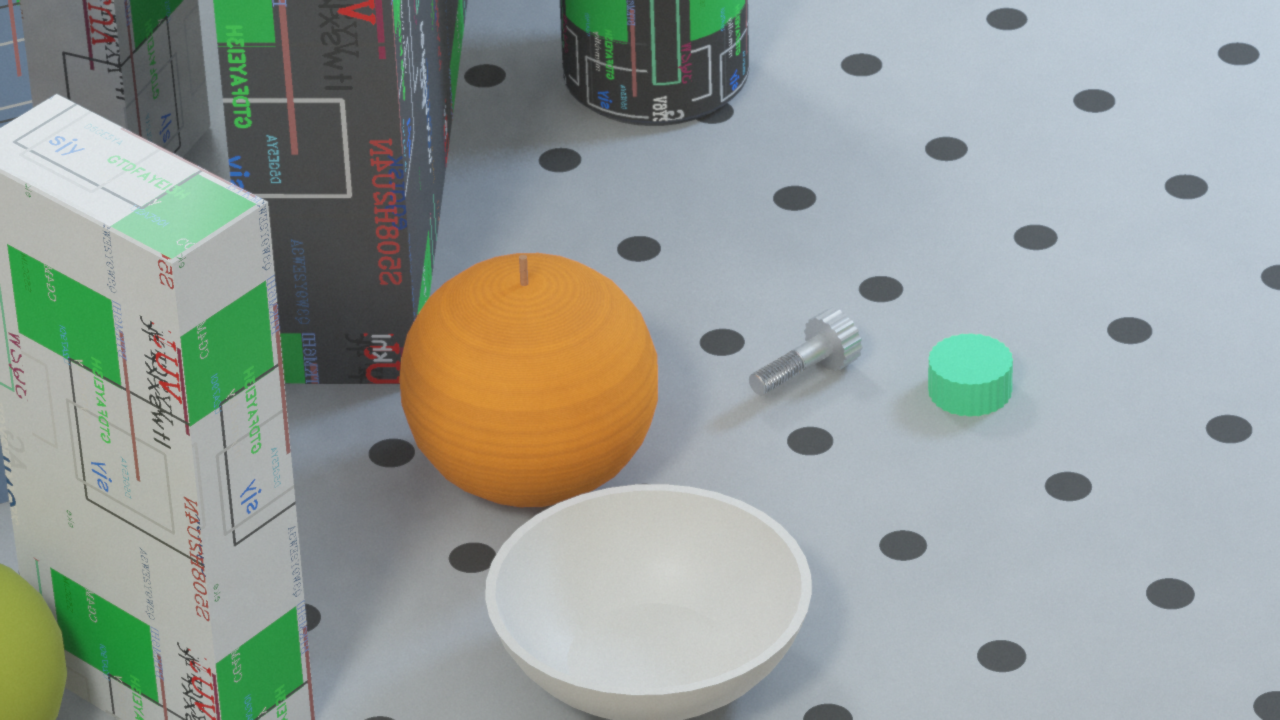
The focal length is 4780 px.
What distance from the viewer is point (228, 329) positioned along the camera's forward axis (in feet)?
4.327

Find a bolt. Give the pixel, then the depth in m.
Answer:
[820,346], 1.546 m

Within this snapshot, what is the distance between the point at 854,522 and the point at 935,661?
0.070 meters

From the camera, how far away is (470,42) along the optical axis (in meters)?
1.716

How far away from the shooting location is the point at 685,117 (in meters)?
1.666

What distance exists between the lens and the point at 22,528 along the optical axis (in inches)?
55.58

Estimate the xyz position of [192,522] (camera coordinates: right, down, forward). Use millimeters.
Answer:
(-126, 46, 1346)

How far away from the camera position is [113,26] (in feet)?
5.227

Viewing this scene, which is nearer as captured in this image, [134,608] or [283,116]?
[134,608]

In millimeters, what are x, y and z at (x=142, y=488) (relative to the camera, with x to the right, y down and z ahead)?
(-141, 36, 1355)

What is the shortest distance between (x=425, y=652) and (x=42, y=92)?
286 mm

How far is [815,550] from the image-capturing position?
1.484 meters

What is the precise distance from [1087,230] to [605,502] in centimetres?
24.1

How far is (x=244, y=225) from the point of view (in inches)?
51.43

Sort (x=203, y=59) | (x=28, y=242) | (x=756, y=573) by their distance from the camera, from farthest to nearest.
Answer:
1. (x=203, y=59)
2. (x=756, y=573)
3. (x=28, y=242)

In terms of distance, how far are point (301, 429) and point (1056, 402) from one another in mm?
243

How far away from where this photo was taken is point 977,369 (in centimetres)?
153.4

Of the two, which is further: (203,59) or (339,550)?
(203,59)
